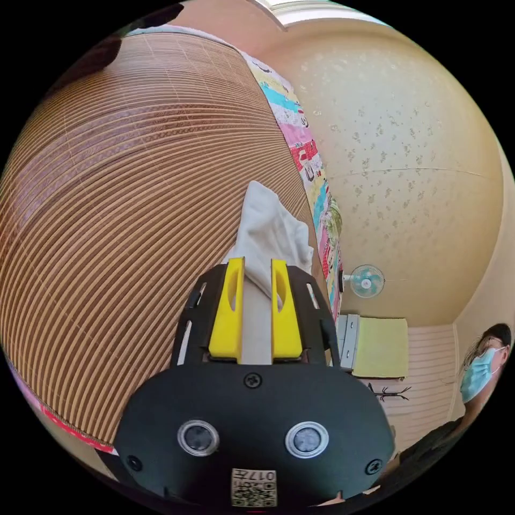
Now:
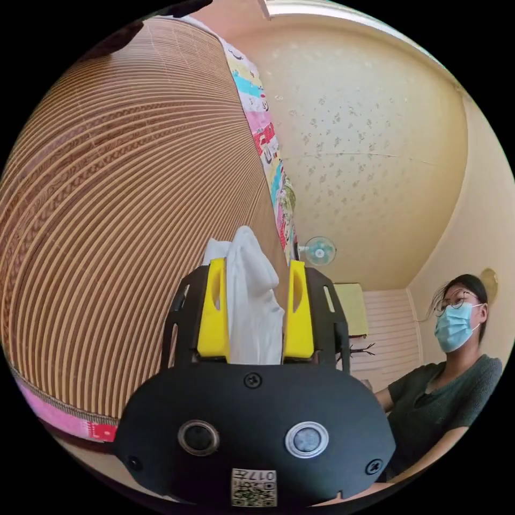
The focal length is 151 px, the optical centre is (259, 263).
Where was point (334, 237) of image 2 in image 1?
[383, 266]
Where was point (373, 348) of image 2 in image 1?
[408, 392]
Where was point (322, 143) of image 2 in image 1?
[368, 159]
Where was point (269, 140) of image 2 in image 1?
[310, 157]
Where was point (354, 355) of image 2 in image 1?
[387, 399]
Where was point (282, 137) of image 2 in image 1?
[326, 155]
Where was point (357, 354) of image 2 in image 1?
[390, 397]
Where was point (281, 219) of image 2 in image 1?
[325, 244]
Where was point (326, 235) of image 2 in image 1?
[375, 263]
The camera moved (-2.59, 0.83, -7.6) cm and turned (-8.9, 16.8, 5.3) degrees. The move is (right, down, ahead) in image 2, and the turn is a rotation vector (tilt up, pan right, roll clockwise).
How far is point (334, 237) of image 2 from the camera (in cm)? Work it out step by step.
Same point in image 1: (383, 266)
Lens distortion: too large to triangulate
Estimated depth ≈ 157.2 cm
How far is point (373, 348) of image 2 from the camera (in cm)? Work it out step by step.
Same point in image 1: (408, 392)
Lens distortion: too large to triangulate
Estimated depth ≈ 193.3 cm
